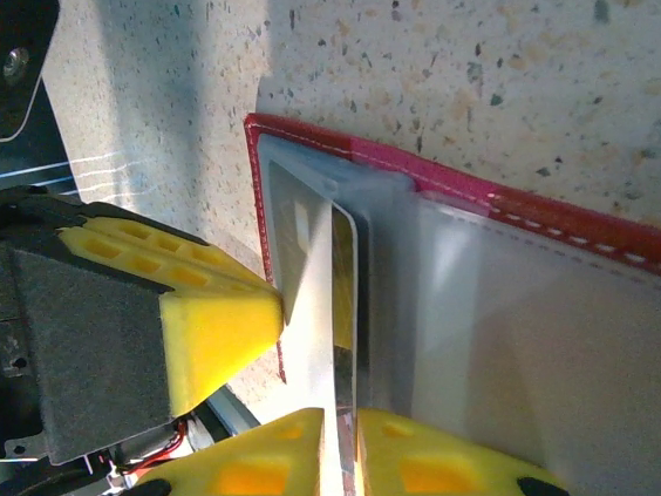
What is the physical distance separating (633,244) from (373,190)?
4.5cm

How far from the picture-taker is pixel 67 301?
0.353 ft

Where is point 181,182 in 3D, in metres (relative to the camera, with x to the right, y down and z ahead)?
(-0.071, -0.031, 0.218)

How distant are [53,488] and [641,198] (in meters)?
0.362

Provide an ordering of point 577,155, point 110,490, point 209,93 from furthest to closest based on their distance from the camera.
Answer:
point 110,490, point 209,93, point 577,155

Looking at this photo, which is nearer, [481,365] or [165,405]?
[481,365]

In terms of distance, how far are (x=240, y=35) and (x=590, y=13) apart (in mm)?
100

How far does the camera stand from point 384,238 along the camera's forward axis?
0.308ft

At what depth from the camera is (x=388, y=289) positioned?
3.85 inches

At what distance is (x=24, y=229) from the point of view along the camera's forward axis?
122 millimetres

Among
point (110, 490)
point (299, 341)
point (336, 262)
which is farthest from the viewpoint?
point (110, 490)

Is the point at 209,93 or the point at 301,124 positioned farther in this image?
the point at 209,93

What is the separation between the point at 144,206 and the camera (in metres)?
0.291

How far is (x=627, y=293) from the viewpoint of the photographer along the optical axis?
2.54 inches

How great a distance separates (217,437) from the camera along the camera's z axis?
0.303 meters

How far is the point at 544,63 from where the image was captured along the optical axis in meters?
0.068

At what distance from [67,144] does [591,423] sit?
1.707 feet

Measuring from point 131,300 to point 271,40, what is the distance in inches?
2.99

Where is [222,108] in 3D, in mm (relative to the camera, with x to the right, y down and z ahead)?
(-37, -48, 159)

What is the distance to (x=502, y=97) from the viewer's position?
75 millimetres

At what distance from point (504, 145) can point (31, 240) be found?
0.108m

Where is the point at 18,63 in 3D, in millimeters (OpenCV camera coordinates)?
(-86, -50, 127)

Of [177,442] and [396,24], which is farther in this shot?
[177,442]
